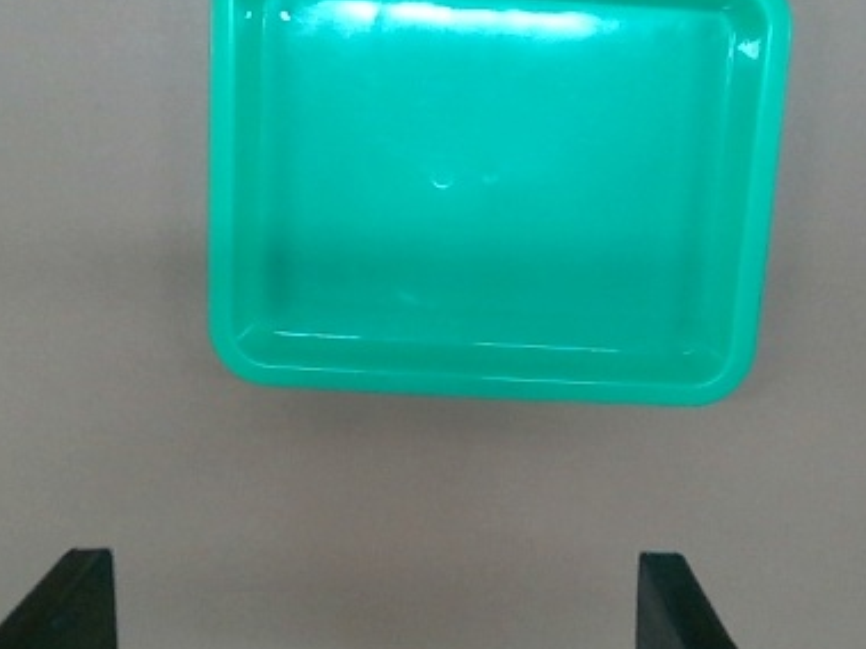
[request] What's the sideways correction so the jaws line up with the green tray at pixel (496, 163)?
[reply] right by 4.8cm
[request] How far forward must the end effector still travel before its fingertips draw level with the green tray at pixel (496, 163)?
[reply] 39.2cm
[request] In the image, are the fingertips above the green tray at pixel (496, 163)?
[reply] no
